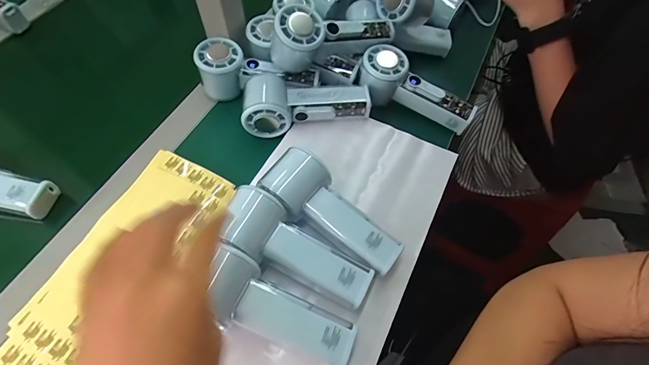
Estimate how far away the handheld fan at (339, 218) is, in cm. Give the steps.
Opposite edges: (277, 161), (390, 268)
True size ≈ 15.6 cm
Apparent size = √((390 − 277)² + (268 − 161)²) = 156 px
Focal length ≈ 350 px
Distance from the camera = focal length × true size ÷ apparent size = 350 × 15.6 ÷ 156 = 35.0 cm
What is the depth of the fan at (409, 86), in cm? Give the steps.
Opposite edges: (361, 58), (462, 132)
True size ≈ 15.8 cm
Apparent size = √((462 − 361)² + (132 − 58)²) = 125 px
Distance from the camera = focal length × true size ÷ apparent size = 350 × 15.8 ÷ 125 = 44.2 cm
